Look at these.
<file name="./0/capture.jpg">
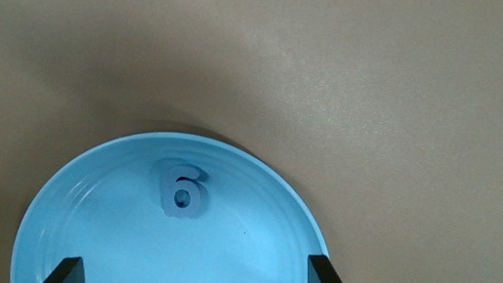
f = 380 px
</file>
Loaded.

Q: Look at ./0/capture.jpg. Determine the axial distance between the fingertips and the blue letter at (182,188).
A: 7.1 centimetres
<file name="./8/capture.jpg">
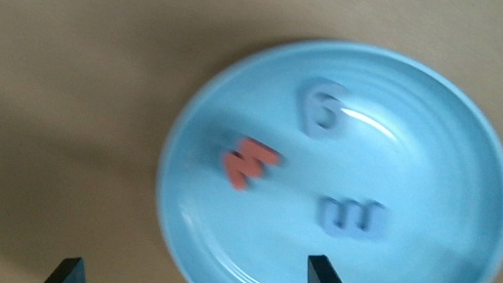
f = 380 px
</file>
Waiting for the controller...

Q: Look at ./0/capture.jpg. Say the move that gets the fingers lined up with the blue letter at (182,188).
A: left 1.3 centimetres / up 1.1 centimetres
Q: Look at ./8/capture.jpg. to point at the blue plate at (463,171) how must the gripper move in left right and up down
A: right 14.9 centimetres / up 2.7 centimetres
